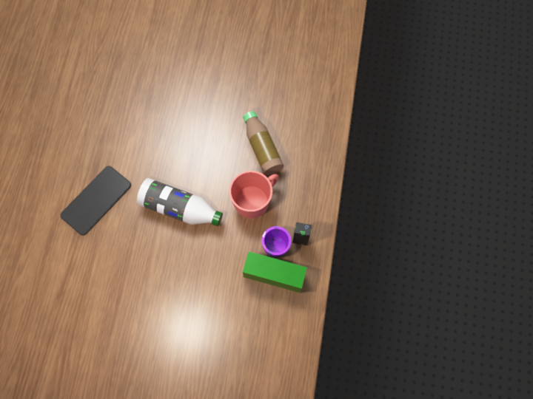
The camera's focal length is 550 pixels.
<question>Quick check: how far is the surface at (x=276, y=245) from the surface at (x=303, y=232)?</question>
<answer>about 9.6 centimeters</answer>
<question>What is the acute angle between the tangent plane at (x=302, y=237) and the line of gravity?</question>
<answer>about 1 deg</answer>
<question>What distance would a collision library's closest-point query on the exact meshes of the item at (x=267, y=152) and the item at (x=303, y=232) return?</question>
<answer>about 13.7 centimeters</answer>
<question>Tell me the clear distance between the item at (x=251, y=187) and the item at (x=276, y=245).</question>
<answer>about 3.8 centimeters</answer>
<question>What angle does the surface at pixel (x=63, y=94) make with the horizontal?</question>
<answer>about 0 deg</answer>
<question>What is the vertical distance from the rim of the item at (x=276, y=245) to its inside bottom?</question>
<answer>about 4.7 centimeters</answer>
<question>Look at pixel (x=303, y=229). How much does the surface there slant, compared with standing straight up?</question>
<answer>about 90 deg</answer>
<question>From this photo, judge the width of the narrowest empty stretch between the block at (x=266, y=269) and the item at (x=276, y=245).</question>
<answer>about 0.8 centimeters</answer>
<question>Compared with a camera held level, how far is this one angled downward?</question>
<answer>about 72 deg</answer>
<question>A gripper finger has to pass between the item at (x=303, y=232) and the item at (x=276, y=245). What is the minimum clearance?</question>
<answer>about 0.5 centimeters</answer>
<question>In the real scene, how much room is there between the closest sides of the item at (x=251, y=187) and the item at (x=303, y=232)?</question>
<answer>about 6.9 centimeters</answer>
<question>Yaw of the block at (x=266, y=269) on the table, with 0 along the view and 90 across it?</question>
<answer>about 76 deg</answer>
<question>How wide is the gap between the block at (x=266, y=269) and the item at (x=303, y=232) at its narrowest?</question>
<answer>about 5.3 centimeters</answer>
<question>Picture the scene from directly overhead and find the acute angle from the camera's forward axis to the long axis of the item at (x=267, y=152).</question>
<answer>about 24 deg</answer>
